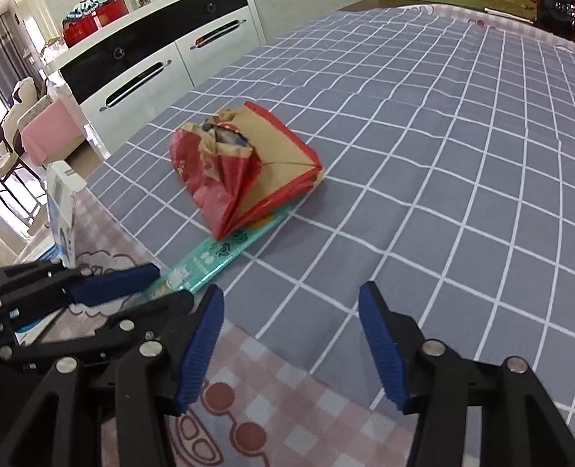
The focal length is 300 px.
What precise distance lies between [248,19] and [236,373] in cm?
144.5

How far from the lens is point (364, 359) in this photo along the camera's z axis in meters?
0.13

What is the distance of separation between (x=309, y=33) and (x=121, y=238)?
43.0cm

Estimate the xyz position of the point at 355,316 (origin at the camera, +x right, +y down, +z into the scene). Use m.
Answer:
(0.034, 0.042, 0.144)

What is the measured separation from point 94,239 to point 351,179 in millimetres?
224

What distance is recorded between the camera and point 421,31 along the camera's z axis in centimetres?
36.1

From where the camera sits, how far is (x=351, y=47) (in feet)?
1.17

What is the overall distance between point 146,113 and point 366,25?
874 millimetres

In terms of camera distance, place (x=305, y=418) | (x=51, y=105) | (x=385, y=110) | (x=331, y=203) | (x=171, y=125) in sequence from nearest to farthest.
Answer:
(x=305, y=418), (x=331, y=203), (x=385, y=110), (x=171, y=125), (x=51, y=105)

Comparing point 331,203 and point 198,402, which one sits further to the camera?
point 331,203

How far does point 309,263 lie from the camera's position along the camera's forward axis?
0.17 metres

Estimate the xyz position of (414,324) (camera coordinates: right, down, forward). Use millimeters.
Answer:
(42, 31, 90)

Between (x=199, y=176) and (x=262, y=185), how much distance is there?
0.197ft

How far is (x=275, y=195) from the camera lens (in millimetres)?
174

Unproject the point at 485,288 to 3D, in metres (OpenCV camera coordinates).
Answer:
(0.104, 0.031, 0.132)

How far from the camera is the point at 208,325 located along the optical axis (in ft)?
0.33

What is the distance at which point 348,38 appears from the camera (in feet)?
1.24

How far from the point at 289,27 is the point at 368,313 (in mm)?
1399

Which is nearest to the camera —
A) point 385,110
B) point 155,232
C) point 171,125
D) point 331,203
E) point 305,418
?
point 305,418

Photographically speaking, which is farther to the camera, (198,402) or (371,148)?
(371,148)

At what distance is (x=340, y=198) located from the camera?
0.635ft

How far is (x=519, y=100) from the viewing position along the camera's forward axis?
21.5 cm

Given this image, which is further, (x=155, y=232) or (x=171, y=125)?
(x=171, y=125)
